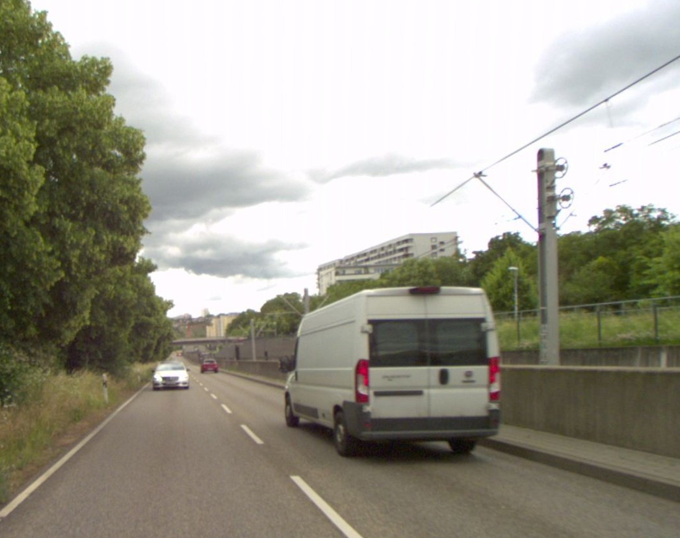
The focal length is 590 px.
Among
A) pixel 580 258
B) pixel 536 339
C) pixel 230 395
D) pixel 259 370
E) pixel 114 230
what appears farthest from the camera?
pixel 580 258

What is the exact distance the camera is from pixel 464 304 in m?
7.38

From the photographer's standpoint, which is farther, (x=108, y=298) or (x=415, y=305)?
(x=108, y=298)

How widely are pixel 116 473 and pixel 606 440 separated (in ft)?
22.6

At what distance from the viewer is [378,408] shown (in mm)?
7507

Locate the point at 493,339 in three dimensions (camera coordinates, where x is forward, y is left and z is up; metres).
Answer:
(7.29, -1.57, -0.83)

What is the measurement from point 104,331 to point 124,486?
20493 millimetres

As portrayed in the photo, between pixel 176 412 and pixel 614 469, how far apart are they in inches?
475

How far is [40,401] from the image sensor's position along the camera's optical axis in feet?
49.4

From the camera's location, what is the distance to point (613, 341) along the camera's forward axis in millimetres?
23889

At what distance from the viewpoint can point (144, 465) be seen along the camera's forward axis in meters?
8.69

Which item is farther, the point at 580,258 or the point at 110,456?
the point at 580,258

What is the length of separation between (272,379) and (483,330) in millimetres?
27717

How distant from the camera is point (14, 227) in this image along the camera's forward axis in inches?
437

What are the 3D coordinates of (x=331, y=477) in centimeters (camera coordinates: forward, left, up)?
(823, 16, -289)

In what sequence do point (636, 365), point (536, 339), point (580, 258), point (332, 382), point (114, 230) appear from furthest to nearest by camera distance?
point (580, 258) → point (636, 365) → point (114, 230) → point (332, 382) → point (536, 339)

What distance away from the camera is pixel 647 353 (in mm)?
21664

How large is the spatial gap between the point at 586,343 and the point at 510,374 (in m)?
19.2

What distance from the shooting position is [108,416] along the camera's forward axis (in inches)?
640

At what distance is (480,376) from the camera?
23.8ft

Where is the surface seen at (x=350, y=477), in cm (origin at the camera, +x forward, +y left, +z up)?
(819, -9, -287)

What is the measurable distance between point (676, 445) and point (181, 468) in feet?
20.7
